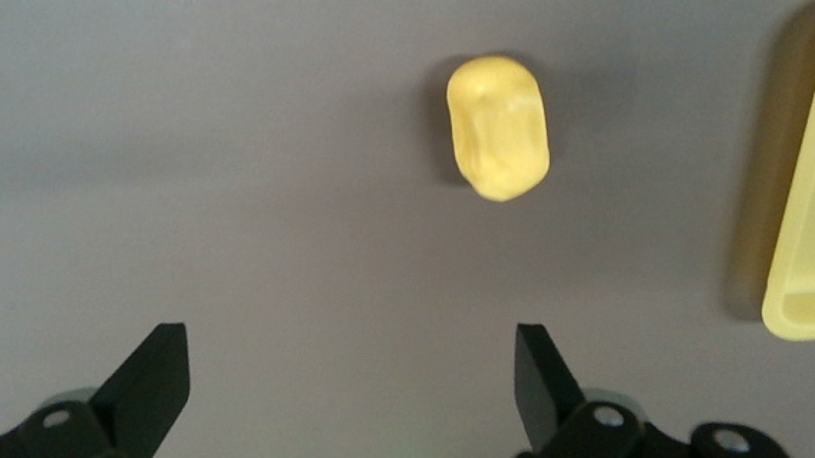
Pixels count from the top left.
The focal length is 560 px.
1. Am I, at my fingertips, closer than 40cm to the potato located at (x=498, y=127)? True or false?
True.
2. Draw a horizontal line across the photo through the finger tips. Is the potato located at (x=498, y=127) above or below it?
Above.
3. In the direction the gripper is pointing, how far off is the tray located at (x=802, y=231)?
Roughly 23.4cm.
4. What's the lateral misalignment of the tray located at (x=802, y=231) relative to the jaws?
Right 31.0cm.
